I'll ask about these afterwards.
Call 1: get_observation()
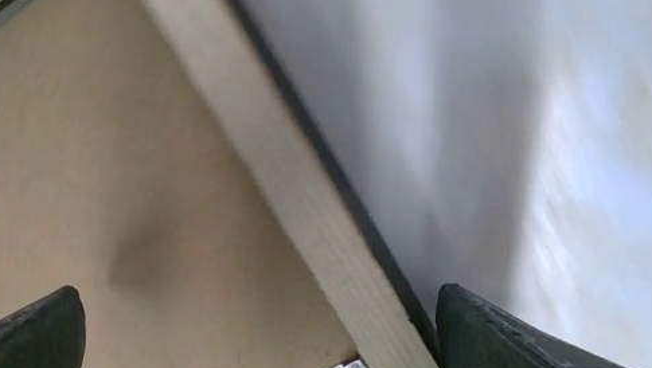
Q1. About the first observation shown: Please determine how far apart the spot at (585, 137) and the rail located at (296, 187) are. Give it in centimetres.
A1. 6.8 cm

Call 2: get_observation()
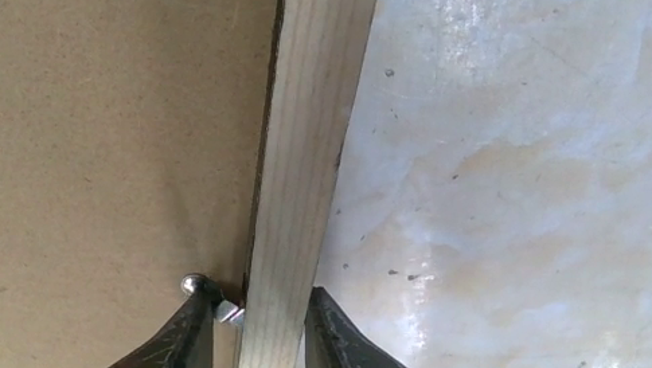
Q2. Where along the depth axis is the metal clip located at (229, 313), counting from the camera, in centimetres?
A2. 15.2 cm

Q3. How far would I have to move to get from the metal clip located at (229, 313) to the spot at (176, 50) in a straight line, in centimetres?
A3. 7.2 cm

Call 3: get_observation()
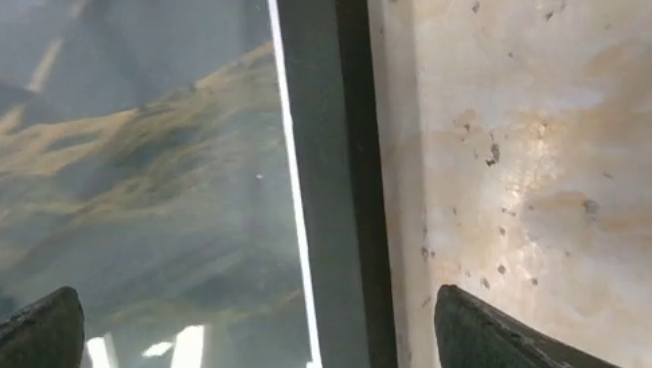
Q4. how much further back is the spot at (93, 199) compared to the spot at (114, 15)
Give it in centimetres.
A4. 4.4 cm

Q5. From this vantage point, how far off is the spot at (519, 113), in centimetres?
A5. 16.9 cm

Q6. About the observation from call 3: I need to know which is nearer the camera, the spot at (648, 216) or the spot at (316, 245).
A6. The spot at (648, 216)

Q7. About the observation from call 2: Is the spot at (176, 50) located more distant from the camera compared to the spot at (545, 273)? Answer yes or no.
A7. No

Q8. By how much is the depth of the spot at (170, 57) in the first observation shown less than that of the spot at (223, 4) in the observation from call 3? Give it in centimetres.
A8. 6.8 cm

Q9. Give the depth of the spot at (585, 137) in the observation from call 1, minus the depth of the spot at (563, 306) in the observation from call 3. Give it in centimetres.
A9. -3.7 cm

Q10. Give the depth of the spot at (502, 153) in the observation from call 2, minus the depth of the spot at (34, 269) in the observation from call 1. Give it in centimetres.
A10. -2.2 cm

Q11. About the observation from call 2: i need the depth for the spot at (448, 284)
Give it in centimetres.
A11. 16.0 cm

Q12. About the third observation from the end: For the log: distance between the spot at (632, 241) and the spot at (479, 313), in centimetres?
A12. 4.8 cm

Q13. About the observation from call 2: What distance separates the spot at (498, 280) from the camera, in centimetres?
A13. 15.9 cm

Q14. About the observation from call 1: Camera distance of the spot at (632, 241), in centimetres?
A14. 14.4 cm

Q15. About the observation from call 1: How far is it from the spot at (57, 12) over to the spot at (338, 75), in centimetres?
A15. 7.3 cm

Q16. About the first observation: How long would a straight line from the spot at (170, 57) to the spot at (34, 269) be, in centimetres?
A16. 7.4 cm

